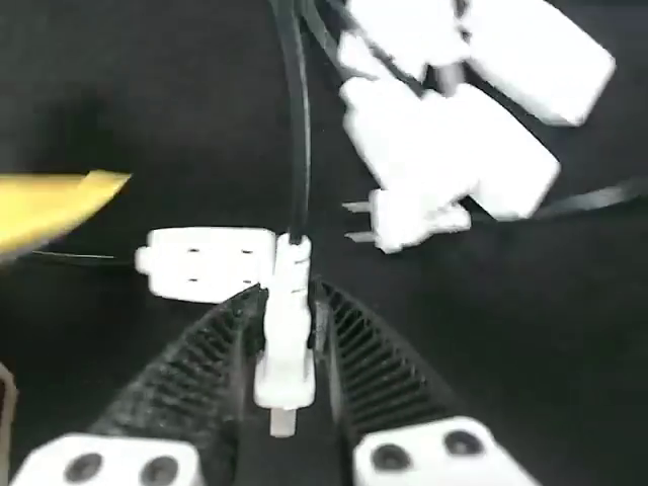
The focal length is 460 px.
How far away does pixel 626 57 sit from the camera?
201 mm

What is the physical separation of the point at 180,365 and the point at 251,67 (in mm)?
147

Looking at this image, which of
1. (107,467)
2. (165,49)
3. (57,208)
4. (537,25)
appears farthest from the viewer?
(165,49)

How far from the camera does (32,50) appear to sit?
8.08 inches

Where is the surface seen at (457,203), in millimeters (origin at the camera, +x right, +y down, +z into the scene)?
(61, -15, 204)

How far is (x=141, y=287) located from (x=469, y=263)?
147 millimetres

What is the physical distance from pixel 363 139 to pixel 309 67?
0.042 m

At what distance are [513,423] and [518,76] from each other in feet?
0.490

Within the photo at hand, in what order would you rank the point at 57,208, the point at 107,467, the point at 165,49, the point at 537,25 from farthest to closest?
the point at 165,49
the point at 537,25
the point at 57,208
the point at 107,467

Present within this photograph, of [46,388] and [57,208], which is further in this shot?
[46,388]

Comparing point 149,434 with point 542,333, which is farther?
point 542,333

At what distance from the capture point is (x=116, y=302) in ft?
0.681

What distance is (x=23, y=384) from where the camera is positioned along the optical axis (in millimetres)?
209

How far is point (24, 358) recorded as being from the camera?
209 millimetres

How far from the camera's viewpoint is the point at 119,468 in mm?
72

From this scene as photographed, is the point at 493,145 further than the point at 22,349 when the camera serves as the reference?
No

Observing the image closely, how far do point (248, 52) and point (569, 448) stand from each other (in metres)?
0.227

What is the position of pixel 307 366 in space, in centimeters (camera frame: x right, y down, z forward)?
(-0.3, 3.6, 12.8)

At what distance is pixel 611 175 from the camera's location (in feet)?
0.664

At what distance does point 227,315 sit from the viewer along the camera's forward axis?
0.116m

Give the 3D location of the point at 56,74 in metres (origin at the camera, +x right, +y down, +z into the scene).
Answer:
(-0.117, -0.072, 0.205)

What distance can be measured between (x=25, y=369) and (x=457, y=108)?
221 mm

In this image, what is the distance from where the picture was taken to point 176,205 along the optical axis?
20.6 cm
